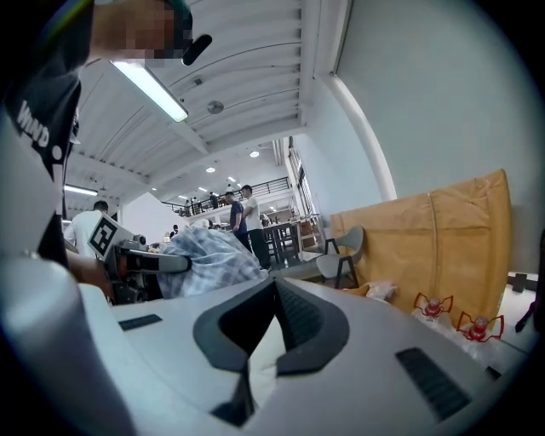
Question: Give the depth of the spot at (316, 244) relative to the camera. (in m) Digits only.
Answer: 3.07

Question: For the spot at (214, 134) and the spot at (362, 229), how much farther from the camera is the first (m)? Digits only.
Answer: 0.82

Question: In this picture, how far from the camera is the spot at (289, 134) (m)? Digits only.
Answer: 2.10

